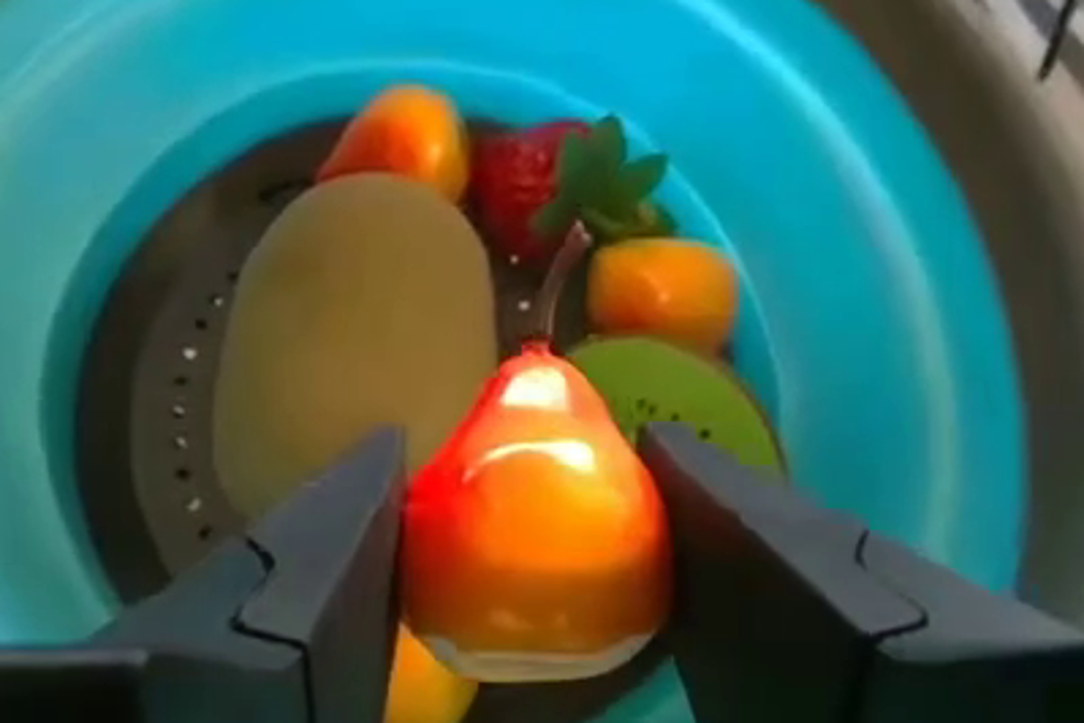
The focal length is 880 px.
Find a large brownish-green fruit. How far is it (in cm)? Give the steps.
Location: (359, 341)
Endpoints: (224, 346), (495, 346)
Size in pixels = 495 - 224 = 271 px
True size ≈ 4.7 cm
Depth = focal length × true size / size in pixels = 880 × 4.7 / 271 = 15.3 cm
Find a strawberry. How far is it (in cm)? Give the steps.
Location: (558, 178)
Endpoints: (475, 205), (666, 165)
Size in pixels = √((666 - 475)² + (205 - 165)²) = 195 px
True size ≈ 4.0 cm
Depth = focal length × true size / size in pixels = 880 × 4.0 / 195 = 18.1 cm
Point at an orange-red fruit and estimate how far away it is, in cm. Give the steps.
Location: (533, 558)
Endpoints: (430, 648), (628, 450)
Size in pixels = √((628 - 430)² + (648 - 450)²) = 280 px
True size ≈ 2.8 cm
Depth = focal length × true size / size in pixels = 880 × 2.8 / 280 = 8.8 cm
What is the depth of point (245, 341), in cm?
14.8
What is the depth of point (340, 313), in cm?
14.8
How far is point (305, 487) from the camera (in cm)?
8.5
